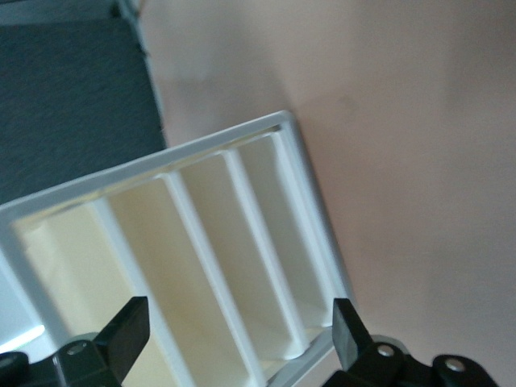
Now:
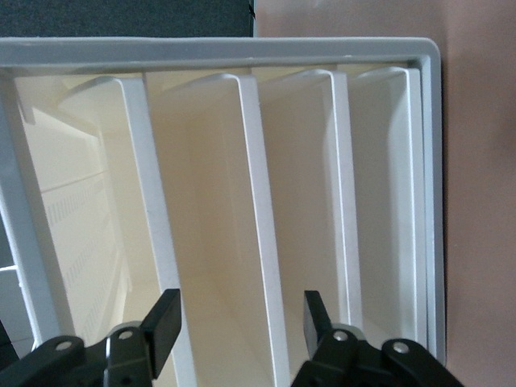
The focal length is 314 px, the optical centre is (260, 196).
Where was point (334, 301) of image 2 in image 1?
[274, 297]
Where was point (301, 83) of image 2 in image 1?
[207, 159]
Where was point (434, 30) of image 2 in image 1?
[285, 100]
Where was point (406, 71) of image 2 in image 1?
[275, 133]
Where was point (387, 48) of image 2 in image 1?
[257, 125]
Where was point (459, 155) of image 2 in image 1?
[323, 177]
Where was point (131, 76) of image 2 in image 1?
[94, 196]
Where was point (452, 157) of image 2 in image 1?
[320, 179]
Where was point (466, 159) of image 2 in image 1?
[327, 179]
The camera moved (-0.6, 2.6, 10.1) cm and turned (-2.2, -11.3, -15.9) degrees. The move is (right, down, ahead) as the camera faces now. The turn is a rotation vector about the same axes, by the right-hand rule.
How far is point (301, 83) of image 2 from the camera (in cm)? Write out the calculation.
Match in image 1: (207, 159)
Lens distortion: small
With the camera's turn undone = (207, 159) rotated by (2.2, 11.3, 15.9) degrees = (282, 143)
Shift in y = 143 - 83 = 60 px
Pixels from centre = 143 - 196 = -53 px
Depth = (focal length * move down - pixels from centre * move ahead) / shift = (314 * 2.6 - (-53) * 10.1) / 60 = (816.4 - (-535.3)) / 60 = 1351.7 / 60 = 22.5 cm
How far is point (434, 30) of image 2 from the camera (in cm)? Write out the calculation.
Match in image 1: (285, 100)
Lens distortion: small
With the camera's turn undone = (285, 100) rotated by (2.2, 11.3, 15.9) degrees = (378, 102)
Shift in y = 102 - 30 = 72 px
Pixels from centre = 102 - 196 = -94 px
Depth = (focal length * move down - pixels from centre * move ahead) / shift = (314 * 2.6 - (-94) * 10.1) / 72 = (816.4 - (-949.4)) / 72 = 1765.8 / 72 = 24.5 cm
